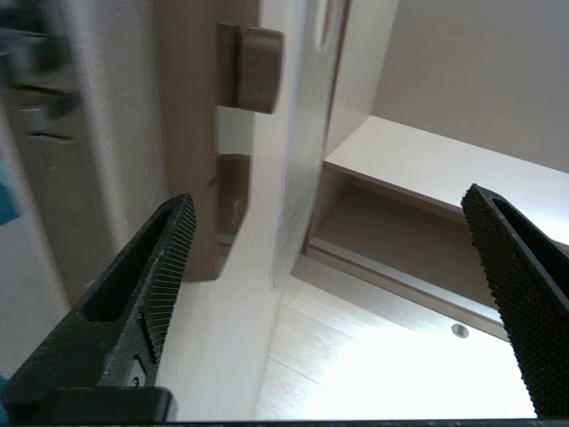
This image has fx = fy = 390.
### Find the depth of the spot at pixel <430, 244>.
1.43 m

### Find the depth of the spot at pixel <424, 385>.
1.05 m

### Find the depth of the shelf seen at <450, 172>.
1.20 m

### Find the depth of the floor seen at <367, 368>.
1.08 m

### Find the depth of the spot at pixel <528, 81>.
1.16 m

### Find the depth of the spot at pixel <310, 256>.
1.39 m

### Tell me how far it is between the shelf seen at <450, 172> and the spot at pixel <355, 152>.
0.31 m

